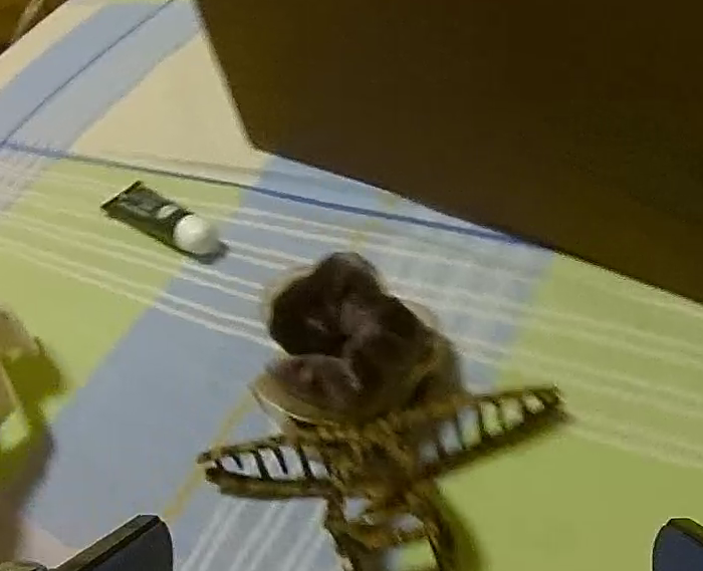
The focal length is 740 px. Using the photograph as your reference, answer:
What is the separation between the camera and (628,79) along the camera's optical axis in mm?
195

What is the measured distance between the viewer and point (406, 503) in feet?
0.669

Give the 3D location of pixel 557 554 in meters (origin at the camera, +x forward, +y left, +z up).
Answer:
(0.189, -0.055, -0.073)

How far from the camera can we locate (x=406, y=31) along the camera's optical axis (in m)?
0.239

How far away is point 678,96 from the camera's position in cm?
18.7

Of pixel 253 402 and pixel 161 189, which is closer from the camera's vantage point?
pixel 253 402

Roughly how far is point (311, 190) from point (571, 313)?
13.2 cm

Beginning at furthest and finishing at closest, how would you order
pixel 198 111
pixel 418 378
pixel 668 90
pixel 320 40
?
pixel 198 111, pixel 320 40, pixel 418 378, pixel 668 90

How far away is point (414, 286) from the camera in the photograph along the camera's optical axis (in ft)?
0.893

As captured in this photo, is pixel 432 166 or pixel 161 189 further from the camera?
pixel 161 189

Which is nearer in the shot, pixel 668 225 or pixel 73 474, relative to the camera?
pixel 668 225

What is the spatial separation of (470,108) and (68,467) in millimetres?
187

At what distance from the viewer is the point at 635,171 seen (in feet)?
0.711

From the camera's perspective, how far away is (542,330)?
9.65 inches

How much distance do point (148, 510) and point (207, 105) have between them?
0.244 meters

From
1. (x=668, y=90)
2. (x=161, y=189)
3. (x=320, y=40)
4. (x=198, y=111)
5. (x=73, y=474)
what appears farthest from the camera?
(x=198, y=111)

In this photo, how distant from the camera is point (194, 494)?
0.757ft

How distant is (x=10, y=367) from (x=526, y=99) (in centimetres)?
23.0

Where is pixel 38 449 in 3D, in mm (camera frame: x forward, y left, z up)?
(260, 118, -59)

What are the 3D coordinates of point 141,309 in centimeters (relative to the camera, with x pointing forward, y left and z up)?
(30.1, 8.6, -0.9)

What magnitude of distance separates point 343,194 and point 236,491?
14.2cm

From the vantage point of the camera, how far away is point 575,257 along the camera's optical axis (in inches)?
10.40

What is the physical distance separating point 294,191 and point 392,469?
159 millimetres
